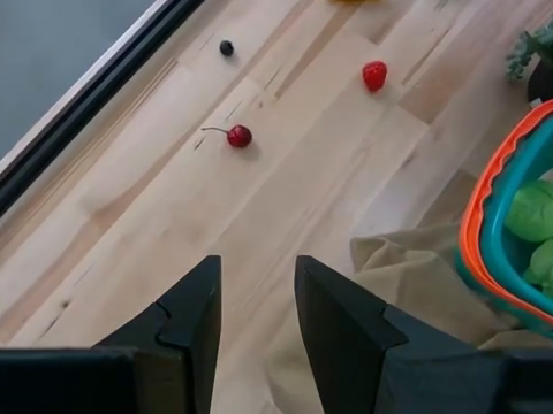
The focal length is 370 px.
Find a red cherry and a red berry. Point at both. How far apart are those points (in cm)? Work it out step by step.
Red cherry: pixel (240, 136), depth ≈ 35.5 cm
Red berry: pixel (375, 68), depth ≈ 35.9 cm
Difference across the image ≈ 14.7 cm
Depth difference = 35.9 - 35.5 = 0.4 cm
Total distance = √(difference across the image² + depth difference²) = √(14.7² + 0.4²) = 14.7 cm
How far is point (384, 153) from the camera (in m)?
0.36
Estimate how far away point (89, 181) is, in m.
0.37
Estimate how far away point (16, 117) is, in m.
1.36
